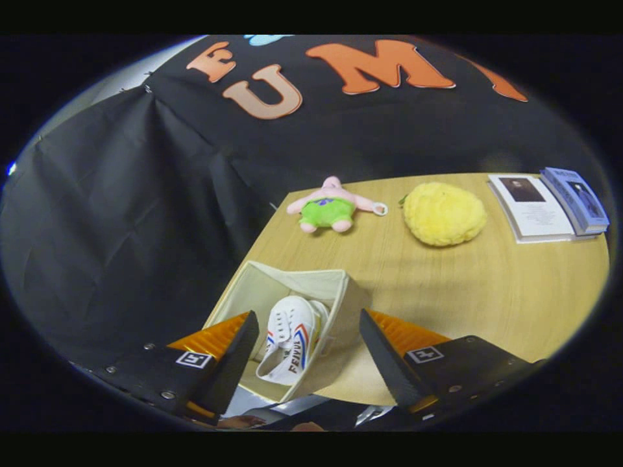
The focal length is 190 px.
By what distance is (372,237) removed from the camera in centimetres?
47.8

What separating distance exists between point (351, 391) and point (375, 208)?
43.7 cm

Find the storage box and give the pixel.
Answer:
(300, 287)

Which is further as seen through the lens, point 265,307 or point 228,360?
point 265,307

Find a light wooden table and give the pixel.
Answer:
(470, 291)

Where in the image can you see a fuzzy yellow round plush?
[444,213]

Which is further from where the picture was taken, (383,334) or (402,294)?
(402,294)

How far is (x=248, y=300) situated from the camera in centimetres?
34.8

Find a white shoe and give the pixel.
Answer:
(289,340)

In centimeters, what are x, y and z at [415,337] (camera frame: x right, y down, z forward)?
(6.4, 6.0, 9.0)

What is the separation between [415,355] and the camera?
0.070m

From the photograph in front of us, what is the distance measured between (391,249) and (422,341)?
37.3 cm

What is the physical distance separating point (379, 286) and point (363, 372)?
18.7 cm

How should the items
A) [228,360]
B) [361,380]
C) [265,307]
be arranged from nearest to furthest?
1. [228,360]
2. [361,380]
3. [265,307]

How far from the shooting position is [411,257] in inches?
15.55

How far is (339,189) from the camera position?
50.5 centimetres

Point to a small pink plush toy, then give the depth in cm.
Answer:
(331, 205), 47.8 cm

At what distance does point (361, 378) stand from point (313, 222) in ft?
1.243

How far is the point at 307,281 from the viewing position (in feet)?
1.049

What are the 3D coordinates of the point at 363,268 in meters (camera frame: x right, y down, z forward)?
(0.124, 0.080, 0.441)

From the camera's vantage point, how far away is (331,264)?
1.594ft

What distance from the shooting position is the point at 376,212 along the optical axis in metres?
0.499
